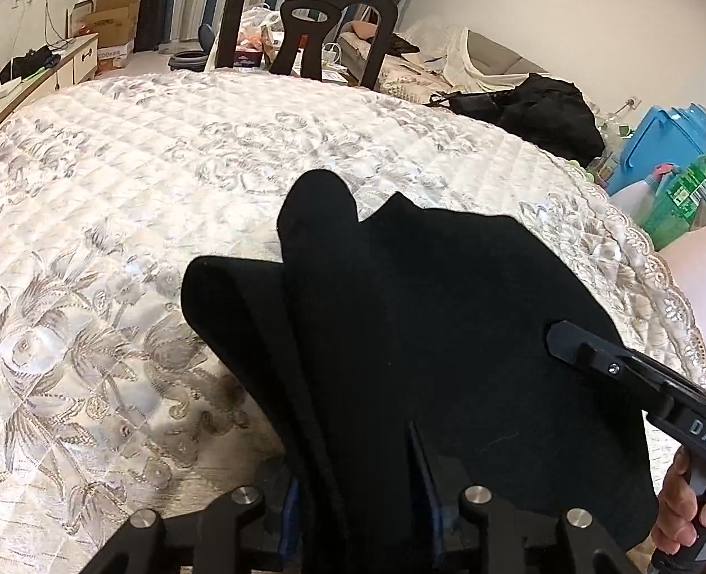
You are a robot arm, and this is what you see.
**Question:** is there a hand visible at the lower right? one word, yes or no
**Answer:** yes

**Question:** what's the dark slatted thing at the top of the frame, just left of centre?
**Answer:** a chair back

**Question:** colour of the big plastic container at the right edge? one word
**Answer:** blue

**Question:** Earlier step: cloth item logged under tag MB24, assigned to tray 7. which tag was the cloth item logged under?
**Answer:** MB24

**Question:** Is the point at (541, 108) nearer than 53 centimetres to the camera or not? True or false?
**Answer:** false

